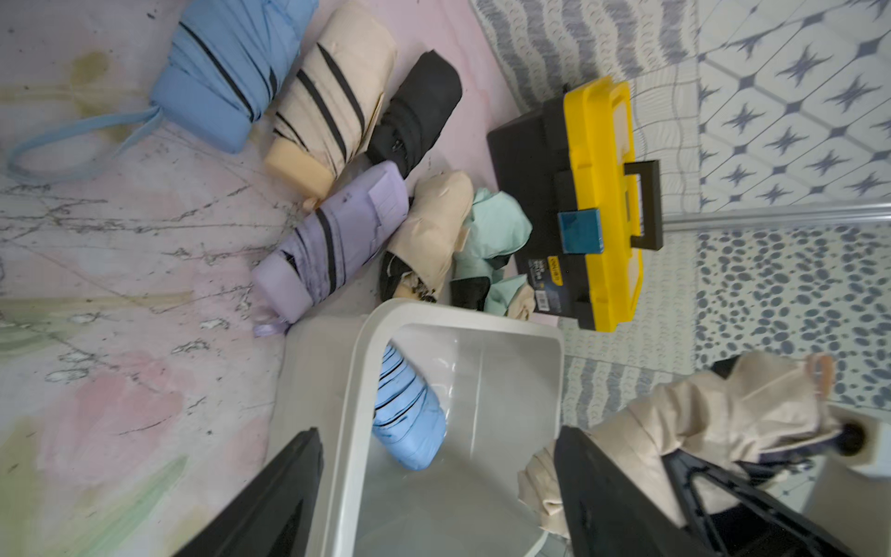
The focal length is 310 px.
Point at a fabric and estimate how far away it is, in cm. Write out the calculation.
Location: (341, 235)
Opposite edges: (268, 301), (402, 181)
Apparent size = sqrt((402 - 268)^2 + (301 - 181)^2) = 180 px
True size ≈ 15.7 cm
Depth = focal length * true size / apparent size = 310 * 15.7 / 180 = 27.0 cm
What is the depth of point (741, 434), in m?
0.182
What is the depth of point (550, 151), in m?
0.447
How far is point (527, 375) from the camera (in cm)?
38.4
